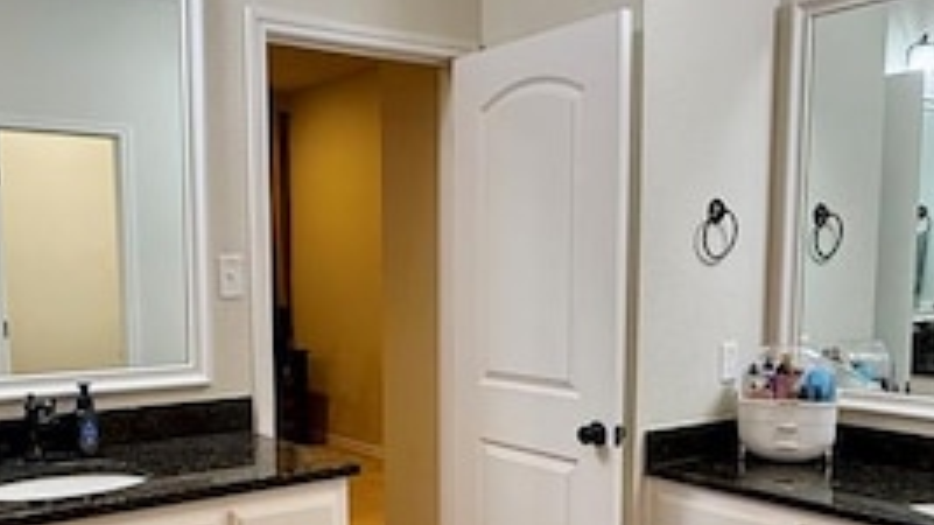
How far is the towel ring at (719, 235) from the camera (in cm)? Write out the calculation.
Edges: (729, 205), (701, 263)
Physical size ≈ 18.3 cm
Size in pixels = √((729 − 701)² + (263 − 205)²) = 64 px
Focal length ≈ 1000 px
Depth = focal length × physical size / size in pixels = 1000 × 18.3 / 64 = 285.9 cm
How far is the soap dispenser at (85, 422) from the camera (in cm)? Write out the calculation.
Edges: (84, 380), (90, 454)
Physical size ≈ 18.2 cm
Size in pixels = √((90 − 84)² + (454 − 380)²) = 74 px
Depth = focal length × physical size / size in pixels = 1000 × 18.2 / 74 = 245.9 cm
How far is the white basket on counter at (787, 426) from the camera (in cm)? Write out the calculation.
Edges: (736, 428), (836, 432)
Physical size ≈ 27.4 cm
Size in pixels = √((836 − 736)² + (432 − 428)²) = 100 px
Depth = focal length × physical size / size in pixels = 1000 × 27.4 / 100 = 274.0 cm
